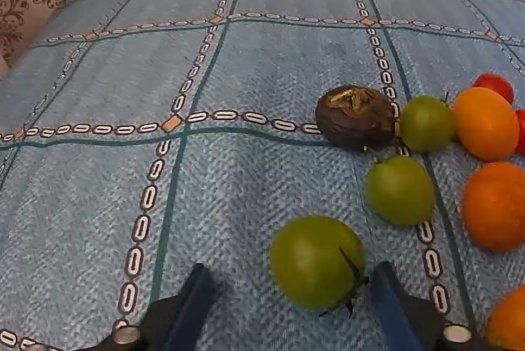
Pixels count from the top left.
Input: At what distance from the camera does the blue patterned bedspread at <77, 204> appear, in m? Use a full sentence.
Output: Measured from the camera, the blue patterned bedspread at <77, 204> is 0.143m away.
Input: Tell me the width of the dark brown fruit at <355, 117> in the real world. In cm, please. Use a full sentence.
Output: The breadth of the dark brown fruit at <355, 117> is about 4.1cm.
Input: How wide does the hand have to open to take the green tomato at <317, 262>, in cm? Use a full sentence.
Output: The true width of the green tomato at <317, 262> is 3.1cm.
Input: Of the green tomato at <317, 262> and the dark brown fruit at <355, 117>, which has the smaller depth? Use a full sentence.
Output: Between the green tomato at <317, 262> and the dark brown fruit at <355, 117>, the one that comes first in depth is the green tomato.
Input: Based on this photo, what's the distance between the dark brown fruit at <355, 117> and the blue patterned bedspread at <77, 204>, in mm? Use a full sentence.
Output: The Euclidean distance from the dark brown fruit at <355, 117> to the blue patterned bedspread at <77, 204> measures 144mm.
